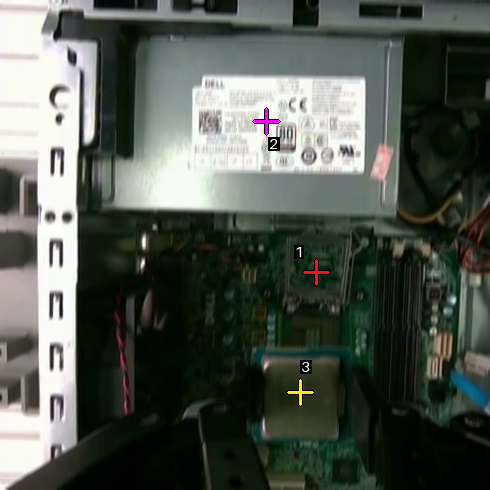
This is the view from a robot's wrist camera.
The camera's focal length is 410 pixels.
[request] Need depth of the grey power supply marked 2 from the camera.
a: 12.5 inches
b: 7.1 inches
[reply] b
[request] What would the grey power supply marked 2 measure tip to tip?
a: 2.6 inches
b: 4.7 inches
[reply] b
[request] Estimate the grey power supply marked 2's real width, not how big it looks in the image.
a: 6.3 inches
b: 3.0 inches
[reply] b
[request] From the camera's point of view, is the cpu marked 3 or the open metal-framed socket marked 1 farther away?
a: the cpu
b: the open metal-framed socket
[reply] b
